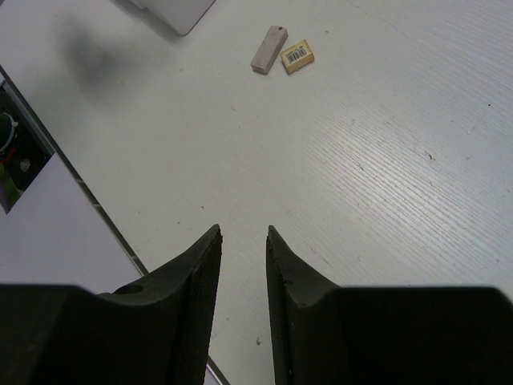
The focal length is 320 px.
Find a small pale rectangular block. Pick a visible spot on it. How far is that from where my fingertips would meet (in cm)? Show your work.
Where the fingertips would meet: at (243, 232), depth ≈ 14.9 cm
Small pale rectangular block: at (262, 62), depth ≈ 35.9 cm
Ahead = object depth − fingertip depth = 35.9 − 14.9 = 21.0 cm
Right of the fingertips ≈ 1.3 cm
Down from the fingertips ≈ -17.2 cm
Straight-line distance = √(ahead² + right² + down²) = √(21.0² + 1.3² + (-17.2)²) = 27.2 cm
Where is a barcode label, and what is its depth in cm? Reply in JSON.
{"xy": [298, 52], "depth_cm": 34.3}
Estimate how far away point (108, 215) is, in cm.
40.7
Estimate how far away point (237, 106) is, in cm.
37.2
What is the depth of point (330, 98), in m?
0.34
